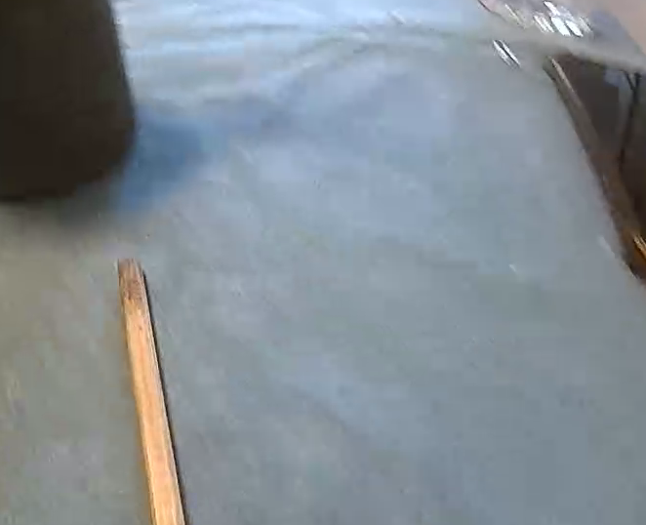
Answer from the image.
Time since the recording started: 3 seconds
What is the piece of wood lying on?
It is lying on a greyish-blue surface.
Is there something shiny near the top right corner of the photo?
Yes, there are some shiny, reflective bits near the top right corner.
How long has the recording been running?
3 seconds
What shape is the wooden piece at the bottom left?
It is a long, straight, narrow strip.
Which lies at a shorter distance from the camera: the spot seen at (153, 412) or the spot seen at (26, 70)?
spot seen at (153, 412)
